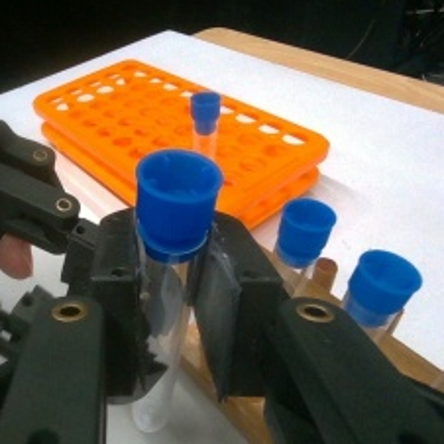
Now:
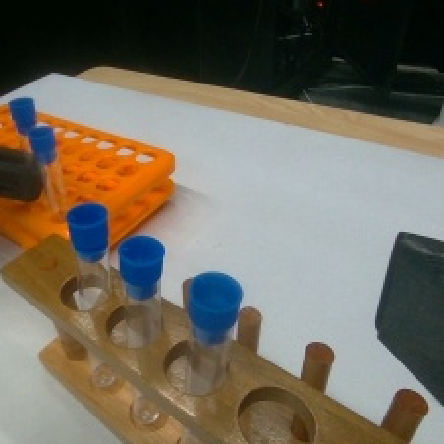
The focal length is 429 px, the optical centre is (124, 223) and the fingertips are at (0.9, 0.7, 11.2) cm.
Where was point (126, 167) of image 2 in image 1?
[271, 147]
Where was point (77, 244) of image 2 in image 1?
[288, 245]
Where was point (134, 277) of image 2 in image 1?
[371, 301]
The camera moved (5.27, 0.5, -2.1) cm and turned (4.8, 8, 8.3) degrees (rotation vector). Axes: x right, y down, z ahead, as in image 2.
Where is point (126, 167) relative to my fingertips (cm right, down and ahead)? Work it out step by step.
Match in image 1: (271, 147)
Lens distortion: small
Without the rotation = (271, 147) rotated by (-4.8, -8, -8.3) degrees = (196, 170)
Shift in x = 196 - 126 = 70 px
Pixels from centre = 196 - 124 = 72 px
Depth = (focal length · move right - pixels from centre · move ahead) / shift = (429 · 5.27 - 72 · (-2.1)) / 70 = (2260.83 - (-151.2)) / 70 = 2412.03 / 70 = 34.5 cm
Right of the camera = (x - centre x) · depth / focal length = (126 - 124) · 34.5 / 429 = 0.2 cm
Down from the camera = (y - centre y) · depth / focal length = (167 - 223) · 34.5 / 429 = -4.5 cm
From the fingertips = (right, down, depth) - fingertips = (0.2, -4.5, 34.5) - (0.9, 0.7, 11.2) = (-0.7, -5.2, 23.3) cm
Would closing now pinch that exact spot? no
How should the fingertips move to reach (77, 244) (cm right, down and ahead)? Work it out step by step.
Match in image 1: (288, 245)
Lens distortion: small
Without the rotation = (288, 245) rotated by (-4.8, -8, -8.3) degrees = (227, 261)
Shift in x = 227 - 77 = 150 px
Pixels from centre = 227 - 124 = 103 px
Depth = (focal length · move right - pixels from centre · move ahead) / shift = (429 · 5.27 - 103 · (-2.1)) / 150 = (2260.83 - (-216.3)) / 150 = 2477.13 / 150 = 16.5 cm
Right of the camera = (x - centre x) · depth / focal length = (77 - 124) · 16.5 / 429 = -1.8 cm
Down from the camera = (y - centre y) · depth / focal length = (244 - 223) · 16.5 / 429 = 0.8 cm
From the fingertips = (right, down, depth) - fingertips = (-1.8, 0.8, 16.5) - (0.9, 0.7, 11.2) = (-2.7, 0.1, 5.3) cm
Would closing now pinch that exact spot? no
